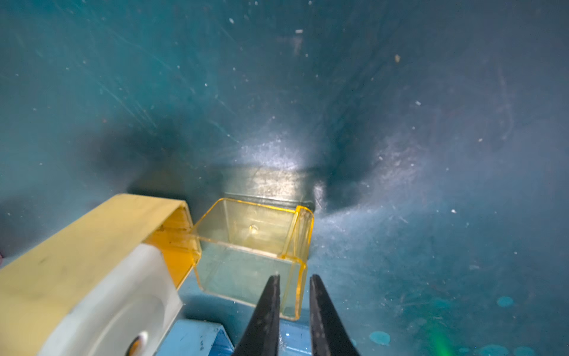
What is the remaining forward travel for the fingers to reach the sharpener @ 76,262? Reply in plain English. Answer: Looking down the gripper's axis, the fingertips are behind the sharpener @ 76,262 by 5 mm.
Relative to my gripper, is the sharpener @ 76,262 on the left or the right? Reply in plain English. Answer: Relative to the gripper, the sharpener @ 76,262 is on the left.
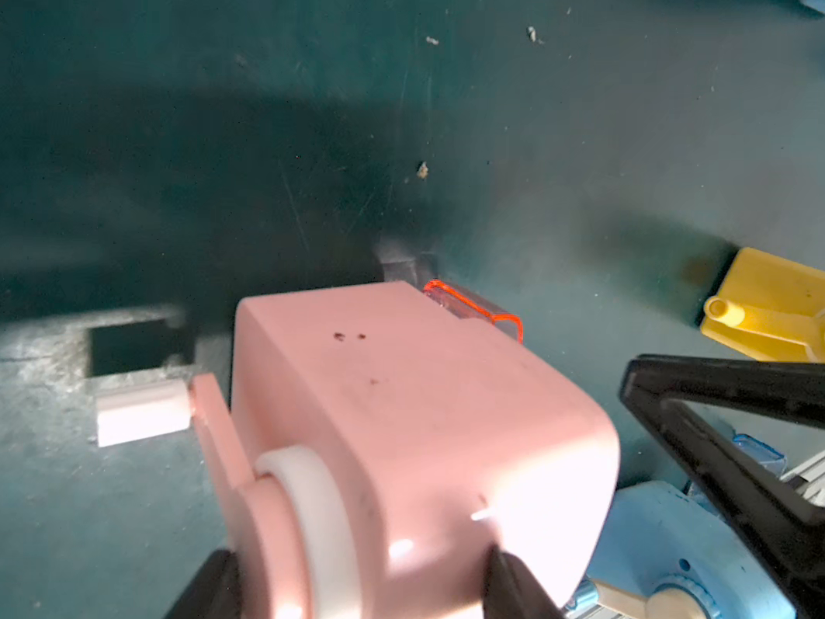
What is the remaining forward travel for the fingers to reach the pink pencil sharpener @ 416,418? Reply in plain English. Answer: Looking down the gripper's axis, the fingertips are behind the pink pencil sharpener @ 416,418 by 11 mm.
